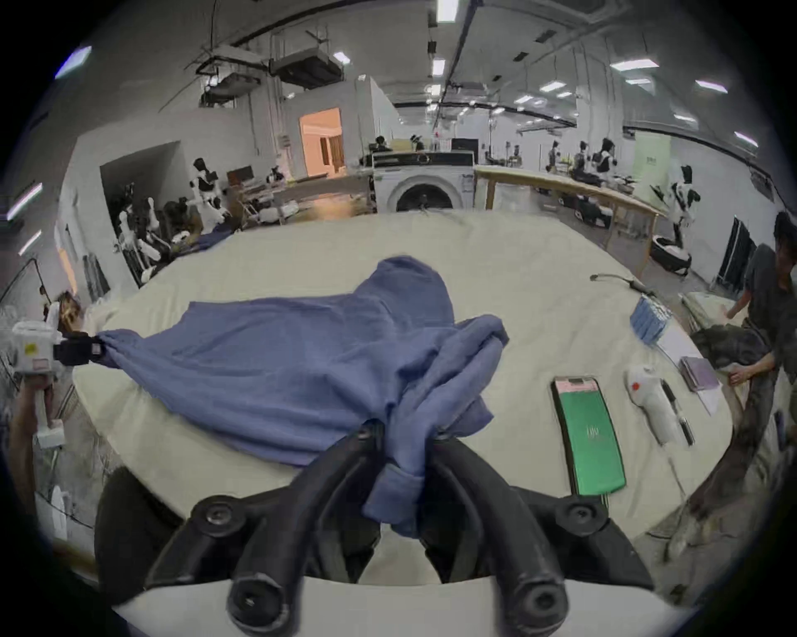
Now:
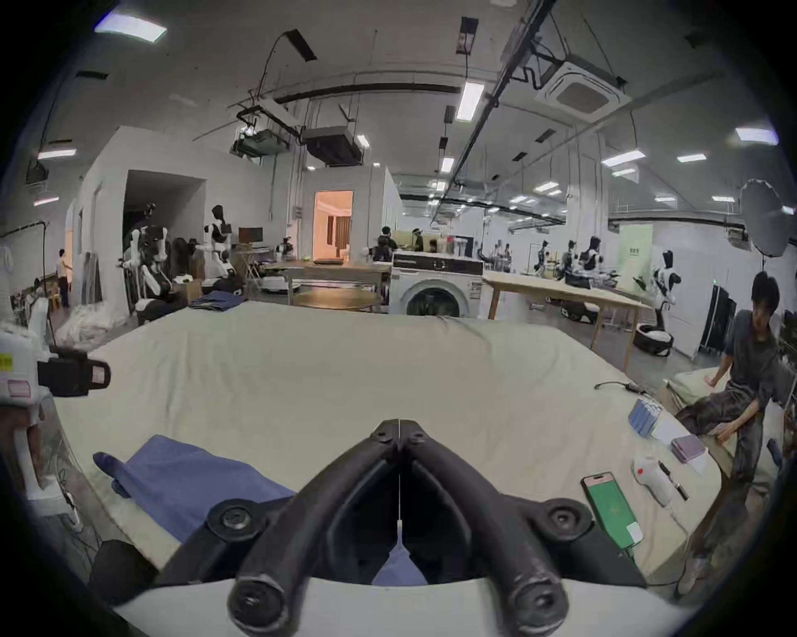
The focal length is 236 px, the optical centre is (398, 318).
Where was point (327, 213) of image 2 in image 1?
[317, 135]
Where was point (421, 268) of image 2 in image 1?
[404, 165]
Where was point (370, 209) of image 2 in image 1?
[360, 122]
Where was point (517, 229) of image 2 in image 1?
[526, 131]
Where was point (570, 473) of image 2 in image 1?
[539, 369]
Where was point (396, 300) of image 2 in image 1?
[383, 201]
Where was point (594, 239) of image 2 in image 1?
[607, 141]
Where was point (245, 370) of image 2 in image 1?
[221, 291]
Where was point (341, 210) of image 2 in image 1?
[331, 129]
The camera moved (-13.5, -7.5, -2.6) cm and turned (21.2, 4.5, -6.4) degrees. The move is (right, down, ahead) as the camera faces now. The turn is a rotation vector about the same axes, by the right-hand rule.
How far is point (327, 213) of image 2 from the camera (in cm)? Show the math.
Match in image 1: (317, 135)
Lens distortion: too large to triangulate
Depth by eye ≈ 608.9 cm
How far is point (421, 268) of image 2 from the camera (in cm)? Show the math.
Match in image 1: (404, 165)
Lens distortion: too large to triangulate
Depth by eye ≈ 142.3 cm
